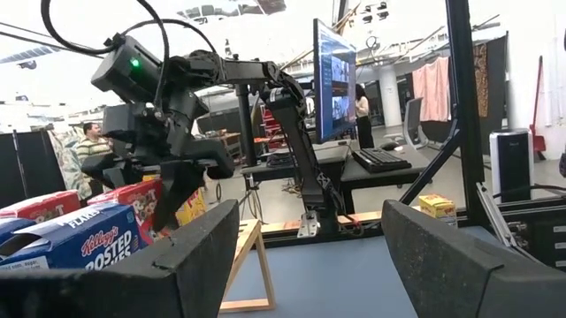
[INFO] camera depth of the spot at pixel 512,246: 0.57 metres
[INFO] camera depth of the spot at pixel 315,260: 0.66 metres
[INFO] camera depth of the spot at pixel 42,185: 4.66 metres
